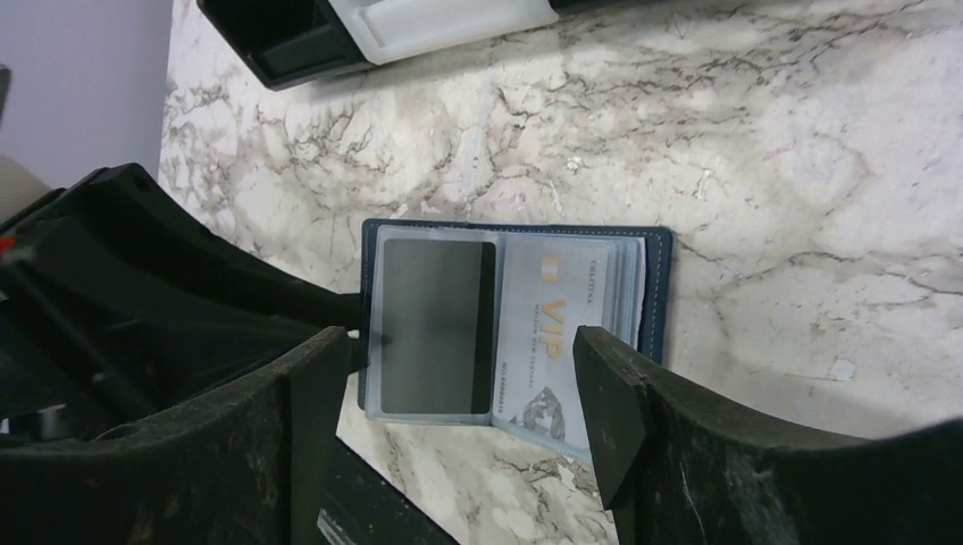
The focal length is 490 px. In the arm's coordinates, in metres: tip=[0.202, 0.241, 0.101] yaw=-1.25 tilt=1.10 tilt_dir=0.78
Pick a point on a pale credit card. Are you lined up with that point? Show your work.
Pale credit card: at (557, 267)
Where the gripper would land if it went straight down: (604, 324)
Error right in the picture ≈ -0.015 m
Error up in the picture ≈ 0.025 m
Picture right, in the arm's axes = (cos(yaw), sin(yaw)) = (cos(-1.25), sin(-1.25)) = (0.315, -0.949)
Picture up, in the arm's axes = (-sin(yaw), cos(yaw)) = (0.949, 0.315)
Move = error right × picture right + error up × picture up = -0.015 × (0.315, -0.949) + 0.025 × (0.949, 0.315) = (0.019, 0.022) m
Goal = tip + move = (0.202, 0.241) + (0.019, 0.022) = (0.221, 0.263) m
Length of the move = √(0.019² + 0.022²) = 0.029 m
Lined up (within 0.02 m)? 0.029 ≥ 0.02, so no
